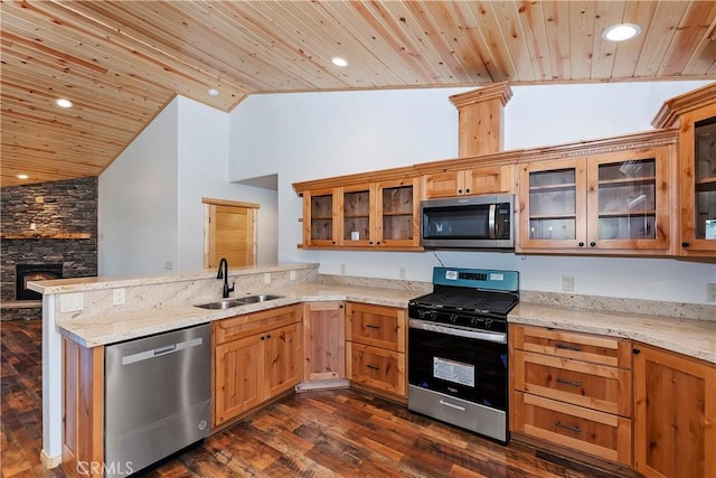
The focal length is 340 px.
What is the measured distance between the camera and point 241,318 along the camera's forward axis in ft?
8.30

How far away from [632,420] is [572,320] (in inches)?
23.9

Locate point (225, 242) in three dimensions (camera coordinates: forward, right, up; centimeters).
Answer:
(513, -201, -5)

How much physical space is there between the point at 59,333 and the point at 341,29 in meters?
2.66

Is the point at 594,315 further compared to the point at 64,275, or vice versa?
the point at 64,275

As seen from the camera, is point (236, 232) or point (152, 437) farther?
point (236, 232)

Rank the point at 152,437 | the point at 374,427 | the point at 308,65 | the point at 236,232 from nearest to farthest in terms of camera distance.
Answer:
1. the point at 152,437
2. the point at 374,427
3. the point at 308,65
4. the point at 236,232

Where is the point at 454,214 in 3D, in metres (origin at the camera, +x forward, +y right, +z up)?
(2.84, 0.81, 0.21)

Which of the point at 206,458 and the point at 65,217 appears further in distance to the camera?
the point at 65,217

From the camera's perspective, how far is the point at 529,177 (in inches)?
99.9

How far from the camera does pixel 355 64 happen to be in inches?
112

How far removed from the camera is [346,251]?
3.92 meters

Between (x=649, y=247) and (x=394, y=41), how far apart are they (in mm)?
2133

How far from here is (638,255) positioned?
221 cm

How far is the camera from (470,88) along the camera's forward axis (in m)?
3.11

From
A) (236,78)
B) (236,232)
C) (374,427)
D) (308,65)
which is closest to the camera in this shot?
(374,427)

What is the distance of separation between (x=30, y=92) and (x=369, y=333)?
4607 millimetres

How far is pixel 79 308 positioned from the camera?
7.18 ft

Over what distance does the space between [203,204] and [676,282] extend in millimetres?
5098

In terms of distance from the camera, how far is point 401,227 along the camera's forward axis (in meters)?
3.27

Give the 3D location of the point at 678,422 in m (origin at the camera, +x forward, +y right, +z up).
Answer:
(1.75, 1.66, -0.95)

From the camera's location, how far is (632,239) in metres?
2.18

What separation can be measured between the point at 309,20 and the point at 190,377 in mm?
2492
